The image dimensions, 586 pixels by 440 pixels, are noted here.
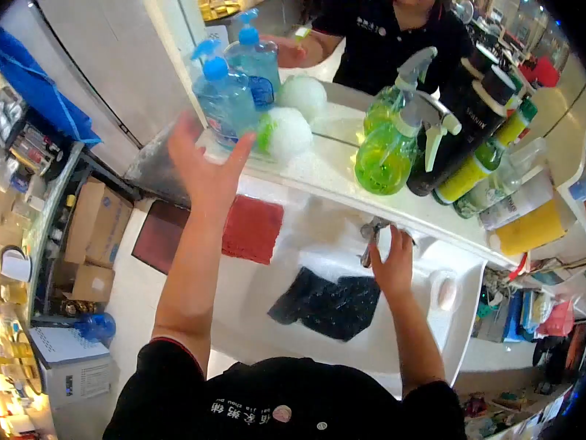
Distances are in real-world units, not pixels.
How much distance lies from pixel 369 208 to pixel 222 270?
0.367m

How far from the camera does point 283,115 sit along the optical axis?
11.42 inches

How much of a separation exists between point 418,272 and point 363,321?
0.222 meters

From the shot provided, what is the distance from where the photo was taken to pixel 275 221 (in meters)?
0.568

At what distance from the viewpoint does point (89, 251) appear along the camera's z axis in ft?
3.783

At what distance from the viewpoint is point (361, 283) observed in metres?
0.665

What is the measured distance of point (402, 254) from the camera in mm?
389

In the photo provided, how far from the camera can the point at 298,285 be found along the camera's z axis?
2.148ft

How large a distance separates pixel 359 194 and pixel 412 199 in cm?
9.6

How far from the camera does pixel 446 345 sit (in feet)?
1.551

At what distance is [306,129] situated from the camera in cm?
31.4

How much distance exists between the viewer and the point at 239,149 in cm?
24.8

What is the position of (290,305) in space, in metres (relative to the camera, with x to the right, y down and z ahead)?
(-0.004, 0.247, 0.627)

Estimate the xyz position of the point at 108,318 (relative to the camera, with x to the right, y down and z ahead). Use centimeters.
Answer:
(-142.8, 77.6, 118.8)

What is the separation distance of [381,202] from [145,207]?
5.626 feet

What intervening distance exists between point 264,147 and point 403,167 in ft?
0.717

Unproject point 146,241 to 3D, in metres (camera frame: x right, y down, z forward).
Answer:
(-1.133, 0.164, 1.478)

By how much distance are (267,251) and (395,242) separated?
0.304m
